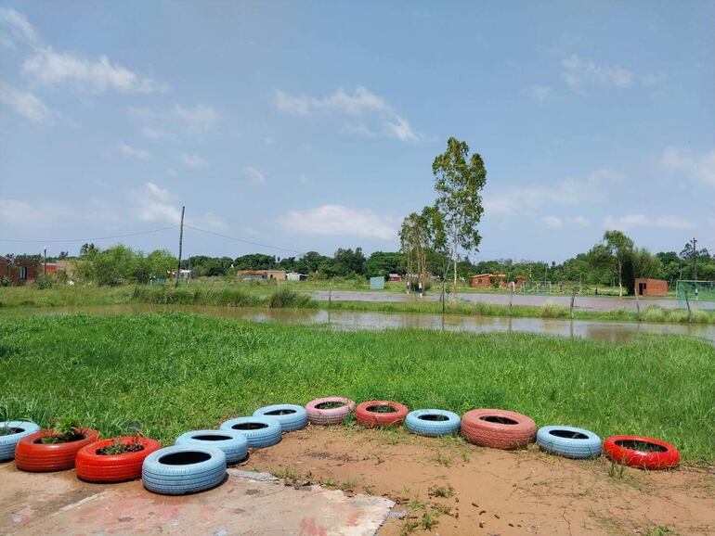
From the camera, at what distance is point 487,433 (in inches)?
218

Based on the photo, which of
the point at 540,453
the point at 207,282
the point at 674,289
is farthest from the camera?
the point at 674,289

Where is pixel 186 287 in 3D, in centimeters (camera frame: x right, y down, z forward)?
(-1143, 133, 3344)

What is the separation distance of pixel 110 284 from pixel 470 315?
126 feet

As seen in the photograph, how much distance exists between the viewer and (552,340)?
48.3ft

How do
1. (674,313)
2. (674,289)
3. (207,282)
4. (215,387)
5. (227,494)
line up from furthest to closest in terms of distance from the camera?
(674,289) → (207,282) → (674,313) → (215,387) → (227,494)

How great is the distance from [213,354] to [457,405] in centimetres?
585

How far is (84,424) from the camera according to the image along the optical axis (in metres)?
5.75

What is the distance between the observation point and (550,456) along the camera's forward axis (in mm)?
5285

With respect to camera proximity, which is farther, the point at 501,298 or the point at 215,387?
the point at 501,298

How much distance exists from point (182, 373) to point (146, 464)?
188 inches

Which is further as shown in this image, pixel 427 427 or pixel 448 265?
pixel 448 265

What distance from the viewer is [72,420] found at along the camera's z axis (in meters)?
5.08

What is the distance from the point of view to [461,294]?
5634 cm

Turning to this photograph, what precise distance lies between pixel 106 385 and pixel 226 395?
198 centimetres

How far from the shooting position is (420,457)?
206 inches

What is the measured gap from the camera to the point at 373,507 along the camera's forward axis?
3.95 m

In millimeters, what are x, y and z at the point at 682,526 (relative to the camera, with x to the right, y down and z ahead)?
(2452, 1954, 3787)

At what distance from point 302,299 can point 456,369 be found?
22.5 metres

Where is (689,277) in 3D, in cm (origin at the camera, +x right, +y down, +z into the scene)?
(5042, 148, 7612)

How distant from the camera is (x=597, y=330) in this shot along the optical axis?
2047 cm

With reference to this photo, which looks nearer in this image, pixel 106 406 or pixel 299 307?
pixel 106 406

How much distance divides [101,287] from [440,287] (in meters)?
40.7
